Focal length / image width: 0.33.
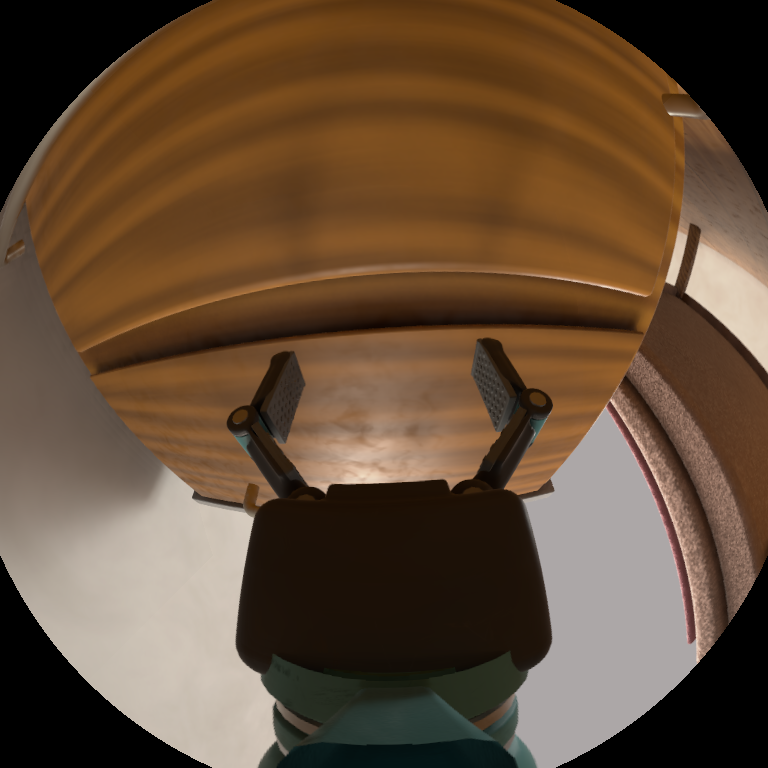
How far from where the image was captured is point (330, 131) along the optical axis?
0.082 m

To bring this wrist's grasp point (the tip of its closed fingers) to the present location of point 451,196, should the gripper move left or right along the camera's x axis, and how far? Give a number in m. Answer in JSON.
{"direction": "right", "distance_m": 0.036}

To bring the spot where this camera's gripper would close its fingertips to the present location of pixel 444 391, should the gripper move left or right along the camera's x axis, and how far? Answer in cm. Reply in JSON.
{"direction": "right", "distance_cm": 5.1}

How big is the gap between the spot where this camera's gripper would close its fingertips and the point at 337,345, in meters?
0.059

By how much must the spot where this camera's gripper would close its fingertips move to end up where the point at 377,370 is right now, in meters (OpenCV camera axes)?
(-0.006, 0.002, 0.062)

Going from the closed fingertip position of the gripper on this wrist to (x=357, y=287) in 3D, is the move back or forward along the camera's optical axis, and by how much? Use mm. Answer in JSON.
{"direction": "forward", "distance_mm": 33}

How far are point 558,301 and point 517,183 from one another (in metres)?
0.111

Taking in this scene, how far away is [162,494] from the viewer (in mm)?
439

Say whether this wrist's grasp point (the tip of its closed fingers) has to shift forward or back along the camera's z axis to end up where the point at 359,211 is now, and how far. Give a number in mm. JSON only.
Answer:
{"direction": "back", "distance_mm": 21}

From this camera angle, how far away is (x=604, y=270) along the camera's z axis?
12.6cm

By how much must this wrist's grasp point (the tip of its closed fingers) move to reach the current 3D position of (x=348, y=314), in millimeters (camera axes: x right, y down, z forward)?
(-28, -39, 47)

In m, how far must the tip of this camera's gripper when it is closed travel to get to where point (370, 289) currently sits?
0.065

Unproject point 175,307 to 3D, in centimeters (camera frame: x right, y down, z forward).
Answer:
(-16.2, -6.0, 14.4)

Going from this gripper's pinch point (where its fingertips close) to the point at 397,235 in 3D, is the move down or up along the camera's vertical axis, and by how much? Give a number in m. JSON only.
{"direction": "up", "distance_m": 0.071}

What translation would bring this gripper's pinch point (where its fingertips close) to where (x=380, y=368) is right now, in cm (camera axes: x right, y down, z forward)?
(-0.4, 0.1, 6.1)

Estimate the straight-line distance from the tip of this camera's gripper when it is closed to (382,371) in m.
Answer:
0.063

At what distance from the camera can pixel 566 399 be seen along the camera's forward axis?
0.227m

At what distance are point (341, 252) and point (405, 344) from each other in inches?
3.15

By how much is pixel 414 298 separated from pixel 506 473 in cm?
13.7

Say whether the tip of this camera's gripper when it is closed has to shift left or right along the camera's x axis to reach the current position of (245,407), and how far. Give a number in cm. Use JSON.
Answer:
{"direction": "left", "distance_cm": 6.1}
